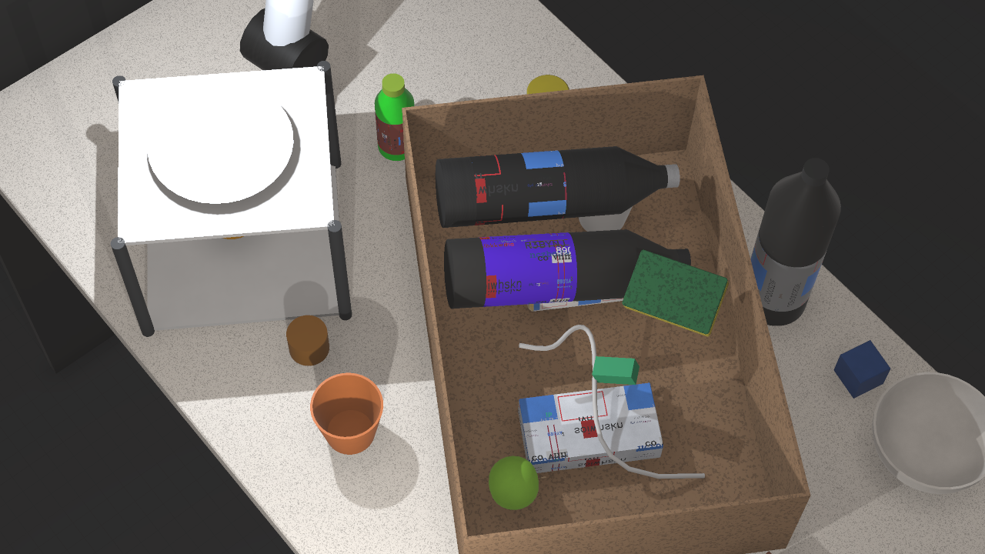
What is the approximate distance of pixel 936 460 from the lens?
2.122 metres

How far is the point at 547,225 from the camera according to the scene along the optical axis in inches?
90.07

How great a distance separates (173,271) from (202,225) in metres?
0.238

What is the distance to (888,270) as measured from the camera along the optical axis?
3.165m

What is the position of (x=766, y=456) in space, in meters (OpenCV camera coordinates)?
(0.342, 0.224, 2.089)

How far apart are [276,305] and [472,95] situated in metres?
0.432

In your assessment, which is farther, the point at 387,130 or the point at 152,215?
the point at 387,130

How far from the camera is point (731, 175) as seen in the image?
326.6cm

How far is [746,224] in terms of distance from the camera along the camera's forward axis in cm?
229.7

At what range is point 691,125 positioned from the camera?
2300 millimetres

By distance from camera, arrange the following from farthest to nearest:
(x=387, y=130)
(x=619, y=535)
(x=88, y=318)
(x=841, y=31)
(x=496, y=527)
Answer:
1. (x=841, y=31)
2. (x=88, y=318)
3. (x=387, y=130)
4. (x=496, y=527)
5. (x=619, y=535)

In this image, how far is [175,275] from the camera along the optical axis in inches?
88.00

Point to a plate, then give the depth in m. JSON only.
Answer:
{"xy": [220, 143], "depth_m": 2.074}

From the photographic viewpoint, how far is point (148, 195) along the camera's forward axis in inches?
80.28

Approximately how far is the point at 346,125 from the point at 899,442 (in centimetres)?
87.1

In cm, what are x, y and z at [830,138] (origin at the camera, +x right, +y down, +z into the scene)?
(66.8, -27.3, 331.2)

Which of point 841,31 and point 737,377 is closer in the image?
point 737,377

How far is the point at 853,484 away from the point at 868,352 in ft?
0.560
